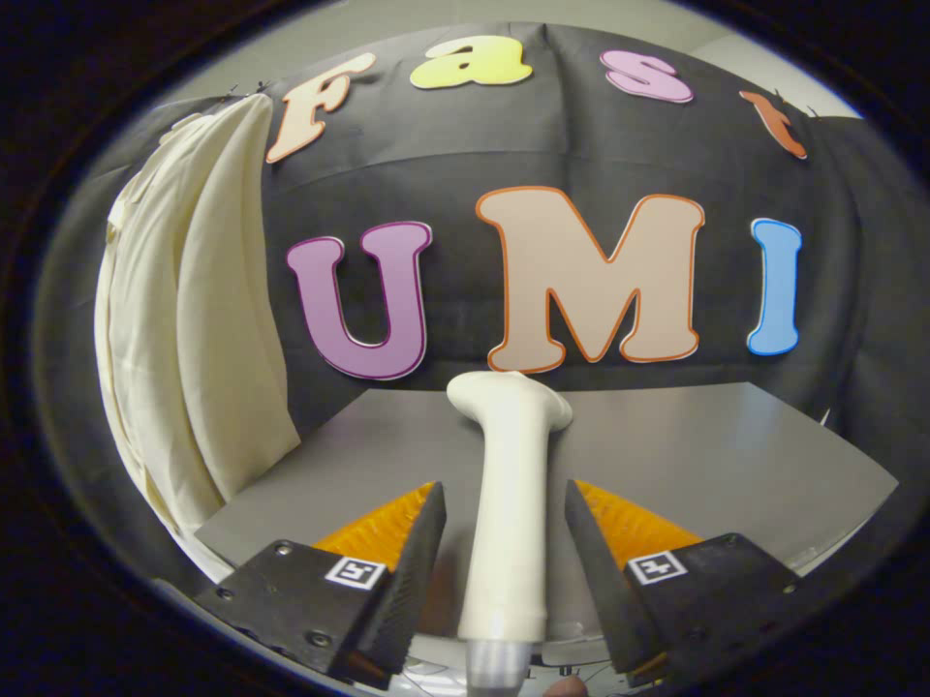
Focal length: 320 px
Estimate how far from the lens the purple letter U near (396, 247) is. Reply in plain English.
I'd say 42.6 centimetres.

